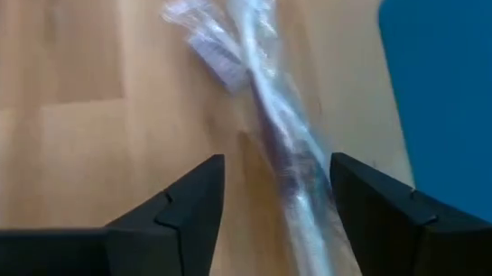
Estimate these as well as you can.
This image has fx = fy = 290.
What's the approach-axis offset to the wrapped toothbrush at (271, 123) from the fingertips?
25 mm.
